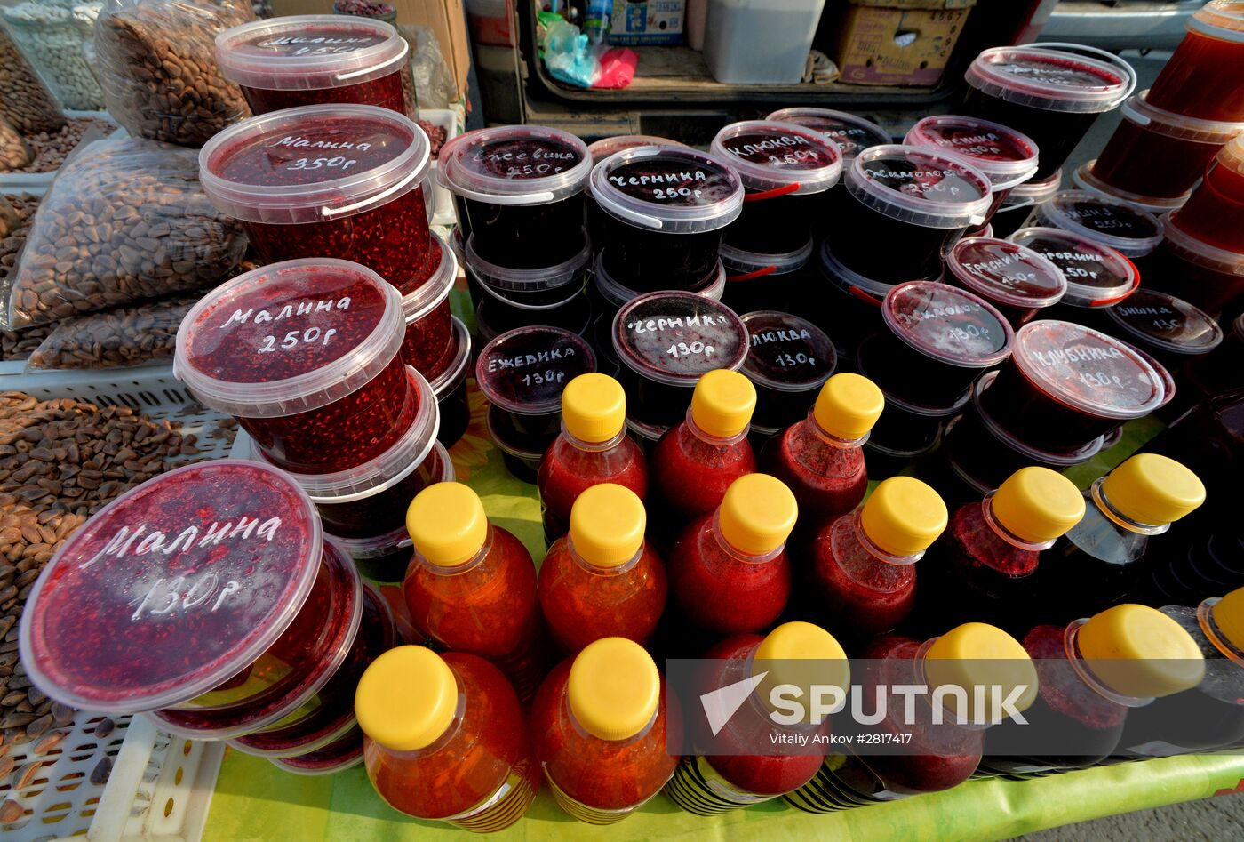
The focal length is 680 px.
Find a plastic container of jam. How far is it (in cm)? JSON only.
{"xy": [302, 363], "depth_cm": 30.8}
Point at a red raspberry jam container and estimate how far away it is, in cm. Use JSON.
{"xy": [193, 598], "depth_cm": 24.6}
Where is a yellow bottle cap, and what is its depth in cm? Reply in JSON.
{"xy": [1140, 652], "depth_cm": 25.3}
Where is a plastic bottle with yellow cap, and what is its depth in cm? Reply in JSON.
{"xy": [930, 715], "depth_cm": 26.8}
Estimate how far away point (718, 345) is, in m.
0.404
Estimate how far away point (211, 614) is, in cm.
24.4
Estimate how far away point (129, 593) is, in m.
0.248
